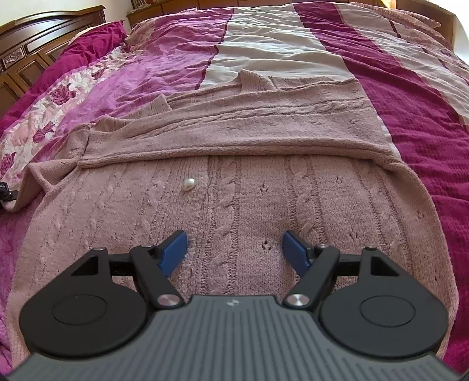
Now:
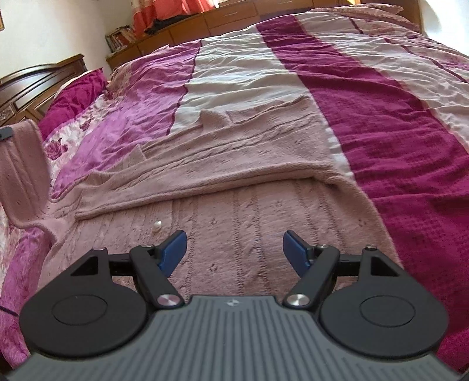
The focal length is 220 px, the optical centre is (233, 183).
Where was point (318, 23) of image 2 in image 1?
[357, 17]
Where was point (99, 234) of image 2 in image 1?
[107, 185]
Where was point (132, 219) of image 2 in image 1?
[153, 172]
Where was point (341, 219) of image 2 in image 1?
[402, 208]
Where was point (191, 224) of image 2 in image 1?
[234, 187]
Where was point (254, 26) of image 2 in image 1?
[291, 5]
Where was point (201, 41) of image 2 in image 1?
[233, 9]
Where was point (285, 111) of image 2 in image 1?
[336, 88]
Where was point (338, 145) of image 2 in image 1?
[389, 135]
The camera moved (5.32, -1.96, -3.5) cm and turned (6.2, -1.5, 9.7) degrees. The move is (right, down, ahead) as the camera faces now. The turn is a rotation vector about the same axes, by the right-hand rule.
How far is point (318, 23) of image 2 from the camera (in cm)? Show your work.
Same point in image 1: (357, 17)
Lens distortion: too large to triangulate
Depth by eye ≈ 68.8 cm
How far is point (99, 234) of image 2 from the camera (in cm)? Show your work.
Same point in image 1: (107, 185)
Lens distortion: too large to triangulate
Depth by eye ≈ 26.8 cm
